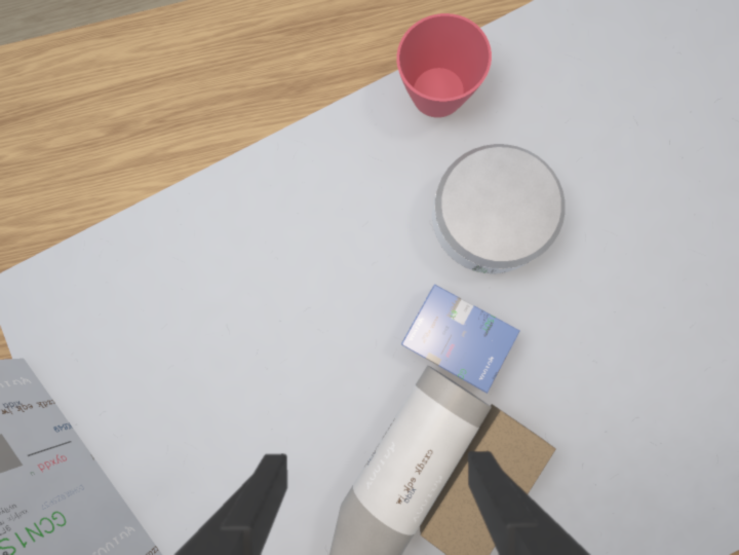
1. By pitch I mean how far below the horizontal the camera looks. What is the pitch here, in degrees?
82 degrees
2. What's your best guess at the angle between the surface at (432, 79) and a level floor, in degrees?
0 degrees
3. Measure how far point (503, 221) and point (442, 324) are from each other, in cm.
7.8 cm
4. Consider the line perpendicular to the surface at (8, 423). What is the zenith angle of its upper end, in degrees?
90 degrees
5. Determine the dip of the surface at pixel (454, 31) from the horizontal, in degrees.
77 degrees
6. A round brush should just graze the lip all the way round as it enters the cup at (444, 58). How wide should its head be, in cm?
5.9 cm
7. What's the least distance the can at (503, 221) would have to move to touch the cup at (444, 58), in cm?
3.3 cm
